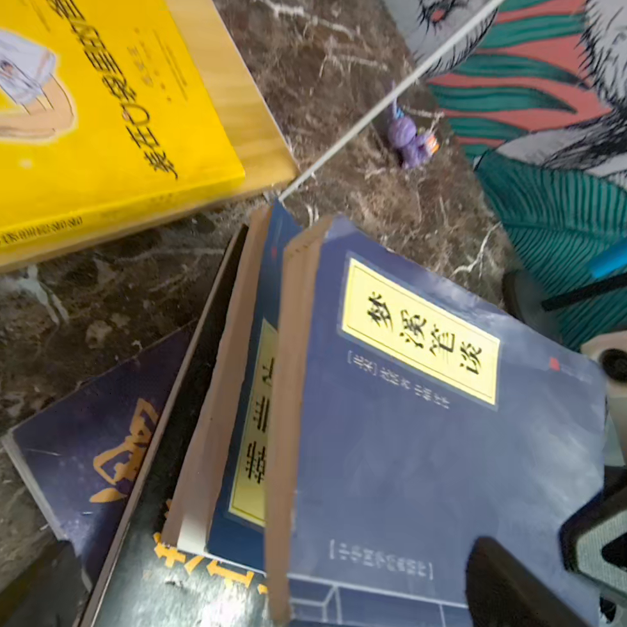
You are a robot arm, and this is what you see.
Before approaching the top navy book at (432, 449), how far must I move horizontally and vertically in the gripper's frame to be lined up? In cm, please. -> right 6.3, down 3.0
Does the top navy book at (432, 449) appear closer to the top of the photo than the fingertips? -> yes
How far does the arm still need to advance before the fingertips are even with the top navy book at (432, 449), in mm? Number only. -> 65
